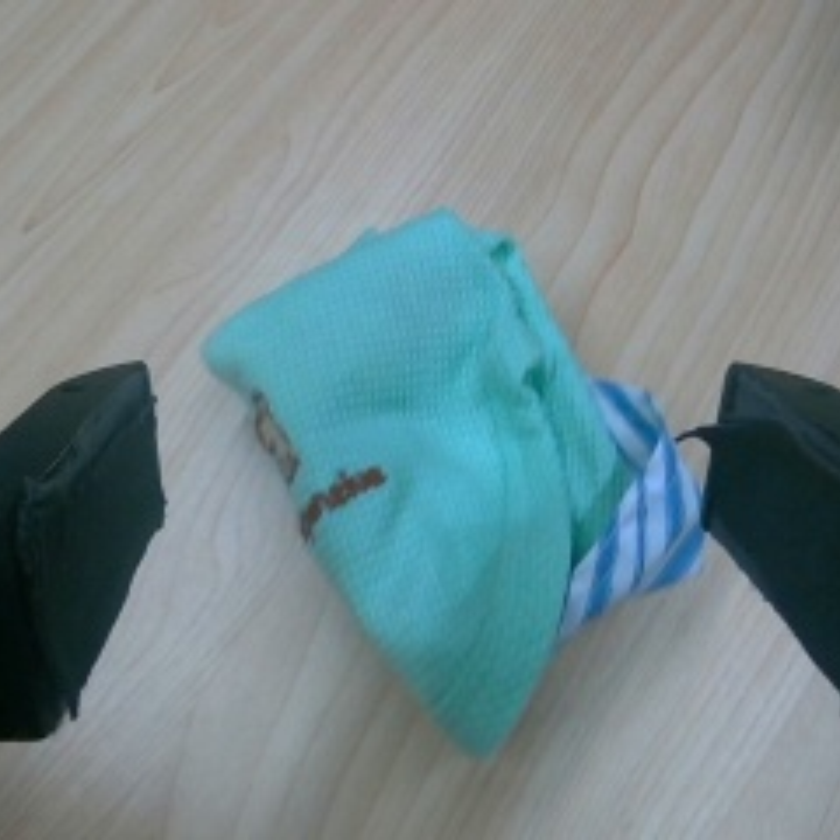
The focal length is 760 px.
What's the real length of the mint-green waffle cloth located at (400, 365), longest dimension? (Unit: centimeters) ~11.2 cm
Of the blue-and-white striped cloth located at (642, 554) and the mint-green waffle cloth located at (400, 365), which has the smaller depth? the blue-and-white striped cloth
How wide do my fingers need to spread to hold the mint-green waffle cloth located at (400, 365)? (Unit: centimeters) ~7.8 cm
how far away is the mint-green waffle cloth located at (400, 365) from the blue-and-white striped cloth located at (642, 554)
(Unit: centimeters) ~7.5 cm
